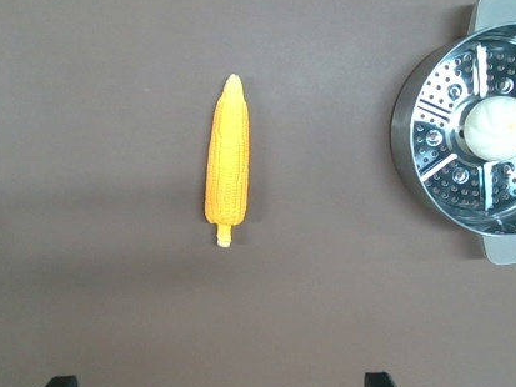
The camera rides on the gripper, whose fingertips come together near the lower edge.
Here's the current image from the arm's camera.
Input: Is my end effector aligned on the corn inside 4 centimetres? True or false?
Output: false
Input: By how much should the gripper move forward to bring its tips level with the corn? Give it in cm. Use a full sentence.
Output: Moving straight along its axis, the tool tip reaches the level of the corn after 42.0 centimetres.
